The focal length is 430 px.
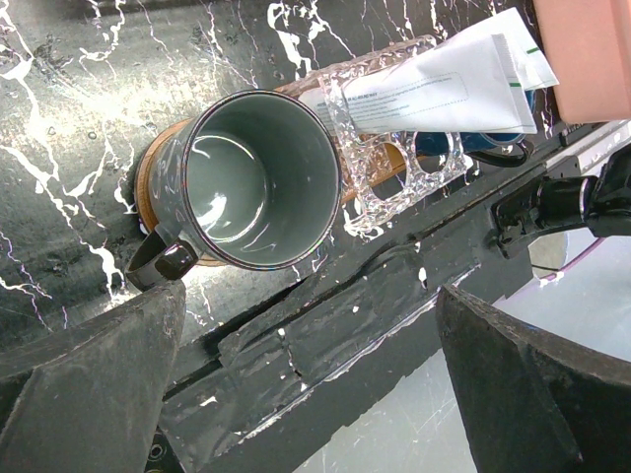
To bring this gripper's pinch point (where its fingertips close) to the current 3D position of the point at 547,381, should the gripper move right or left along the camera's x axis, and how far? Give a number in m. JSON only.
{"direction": "right", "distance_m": 0.046}

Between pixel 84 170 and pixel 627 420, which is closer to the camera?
pixel 627 420

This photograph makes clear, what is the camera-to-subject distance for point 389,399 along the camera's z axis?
417 millimetres

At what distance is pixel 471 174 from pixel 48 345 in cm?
46.4

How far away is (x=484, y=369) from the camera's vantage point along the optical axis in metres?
0.11

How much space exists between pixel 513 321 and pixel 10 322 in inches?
10.81

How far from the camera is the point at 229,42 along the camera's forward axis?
31.9cm

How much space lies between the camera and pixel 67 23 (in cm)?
26.2

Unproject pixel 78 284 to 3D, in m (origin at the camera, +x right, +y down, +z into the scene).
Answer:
(-0.151, 0.030, 0.270)

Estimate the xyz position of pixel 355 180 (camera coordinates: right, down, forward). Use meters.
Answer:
(0.024, -0.033, 0.252)

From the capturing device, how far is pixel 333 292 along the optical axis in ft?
1.26

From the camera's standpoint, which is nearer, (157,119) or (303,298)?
(157,119)

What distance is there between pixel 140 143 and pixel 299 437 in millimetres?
267

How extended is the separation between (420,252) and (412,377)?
0.421 ft

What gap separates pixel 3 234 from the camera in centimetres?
24.8

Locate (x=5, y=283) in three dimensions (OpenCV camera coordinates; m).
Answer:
(-0.183, 0.028, 0.249)

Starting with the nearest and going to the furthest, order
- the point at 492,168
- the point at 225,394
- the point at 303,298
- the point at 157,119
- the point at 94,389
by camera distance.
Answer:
the point at 94,389, the point at 157,119, the point at 225,394, the point at 303,298, the point at 492,168

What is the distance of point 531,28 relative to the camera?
529 mm

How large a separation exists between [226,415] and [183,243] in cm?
18.6

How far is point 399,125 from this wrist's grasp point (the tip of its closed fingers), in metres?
0.12

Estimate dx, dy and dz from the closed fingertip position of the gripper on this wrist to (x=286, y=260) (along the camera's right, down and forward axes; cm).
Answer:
(-1.3, -0.7, 7.3)

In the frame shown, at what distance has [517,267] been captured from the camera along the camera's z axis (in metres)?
0.53

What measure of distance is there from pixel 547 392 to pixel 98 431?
9.2 centimetres

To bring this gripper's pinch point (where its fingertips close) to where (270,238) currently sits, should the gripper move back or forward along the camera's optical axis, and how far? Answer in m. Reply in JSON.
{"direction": "forward", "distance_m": 0.120}

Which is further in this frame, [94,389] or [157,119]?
[157,119]

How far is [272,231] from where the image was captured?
10.85 inches

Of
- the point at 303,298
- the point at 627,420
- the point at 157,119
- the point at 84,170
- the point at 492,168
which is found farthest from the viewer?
the point at 492,168
